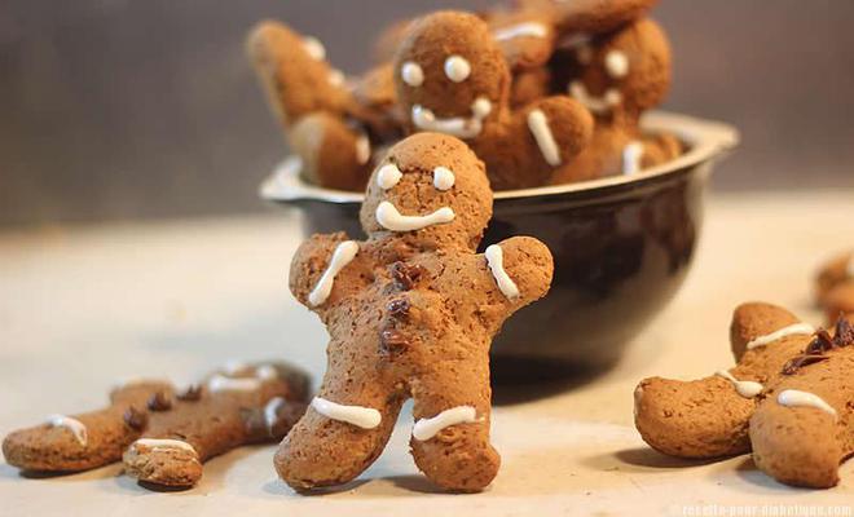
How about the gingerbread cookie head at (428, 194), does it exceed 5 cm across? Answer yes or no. No
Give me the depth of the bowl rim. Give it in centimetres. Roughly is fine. 56 cm
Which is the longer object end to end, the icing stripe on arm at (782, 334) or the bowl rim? The bowl rim
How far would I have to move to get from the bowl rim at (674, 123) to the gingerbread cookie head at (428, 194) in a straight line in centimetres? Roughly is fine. 14 cm
